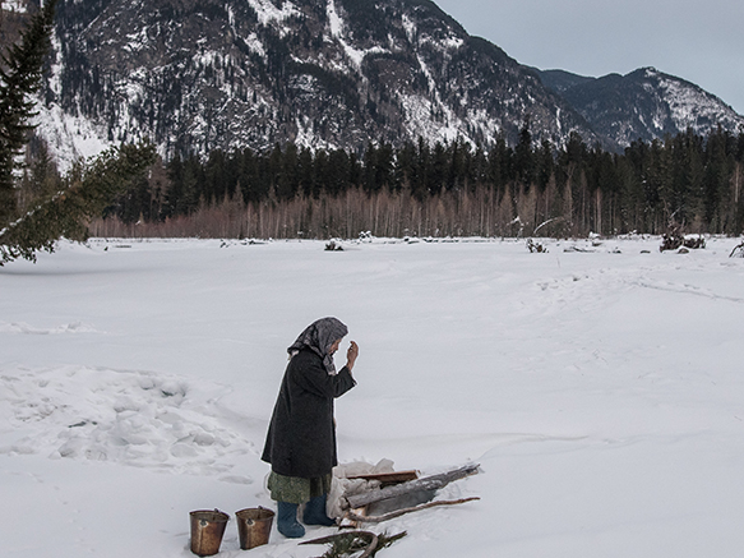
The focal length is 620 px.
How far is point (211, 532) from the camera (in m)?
4.461
